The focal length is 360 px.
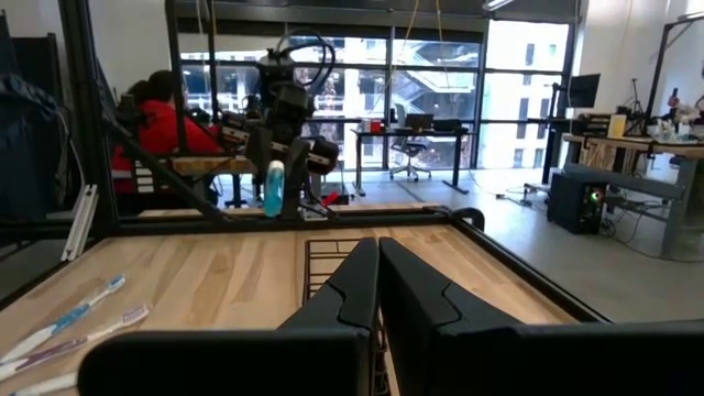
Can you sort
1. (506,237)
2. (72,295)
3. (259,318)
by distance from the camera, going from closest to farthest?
1. (259,318)
2. (72,295)
3. (506,237)

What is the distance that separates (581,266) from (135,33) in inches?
164.20

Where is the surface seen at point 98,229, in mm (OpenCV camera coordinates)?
(-483, 67, 684)

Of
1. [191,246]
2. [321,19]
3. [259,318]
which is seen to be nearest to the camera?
[259,318]

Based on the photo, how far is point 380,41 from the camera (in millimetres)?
4379

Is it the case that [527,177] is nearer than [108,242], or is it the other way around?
[108,242]

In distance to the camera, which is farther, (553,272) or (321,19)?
(321,19)

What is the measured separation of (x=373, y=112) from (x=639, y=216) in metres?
2.932

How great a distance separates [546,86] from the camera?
4802 millimetres

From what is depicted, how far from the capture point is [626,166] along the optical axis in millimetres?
3171

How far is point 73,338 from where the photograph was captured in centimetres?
39.7

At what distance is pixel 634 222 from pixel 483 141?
7.299 ft

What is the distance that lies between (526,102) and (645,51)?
150.1cm

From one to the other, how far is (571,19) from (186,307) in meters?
5.729

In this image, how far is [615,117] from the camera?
3035 mm

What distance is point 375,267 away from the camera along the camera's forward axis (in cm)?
8.3

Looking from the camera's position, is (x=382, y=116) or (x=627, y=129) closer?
(x=627, y=129)

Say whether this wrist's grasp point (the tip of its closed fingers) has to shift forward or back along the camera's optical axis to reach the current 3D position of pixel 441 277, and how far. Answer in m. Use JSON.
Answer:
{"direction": "back", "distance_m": 0.031}

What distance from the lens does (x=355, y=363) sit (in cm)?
3.6

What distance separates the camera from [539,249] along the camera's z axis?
8.789 feet

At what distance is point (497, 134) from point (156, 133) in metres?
4.315

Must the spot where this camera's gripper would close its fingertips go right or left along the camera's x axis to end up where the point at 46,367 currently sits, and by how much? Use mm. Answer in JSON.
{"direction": "left", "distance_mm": 311}

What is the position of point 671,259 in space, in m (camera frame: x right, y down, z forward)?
(2.294, 0.460, 2.536)

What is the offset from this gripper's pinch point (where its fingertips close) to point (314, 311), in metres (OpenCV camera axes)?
(-0.017, 0.002, -0.046)

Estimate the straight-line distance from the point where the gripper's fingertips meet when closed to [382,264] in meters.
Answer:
0.021

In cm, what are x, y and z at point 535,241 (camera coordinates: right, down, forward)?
(145.9, 36.9, 281.8)

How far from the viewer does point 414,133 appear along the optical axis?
4.028 metres
